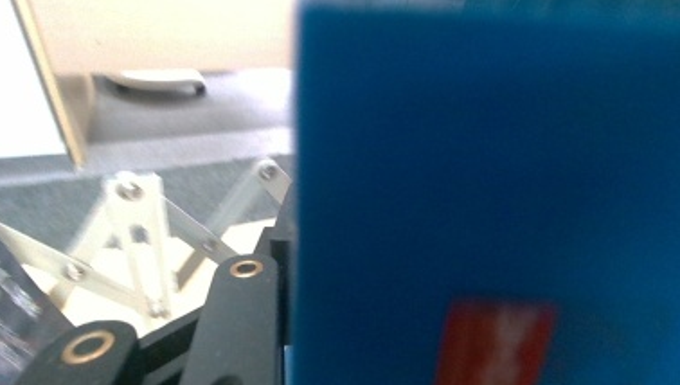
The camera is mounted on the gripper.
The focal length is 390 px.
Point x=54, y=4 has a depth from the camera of 1.05 m.
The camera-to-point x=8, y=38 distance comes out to 1.05 m.
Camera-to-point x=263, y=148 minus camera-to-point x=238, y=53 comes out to 0.25 m.
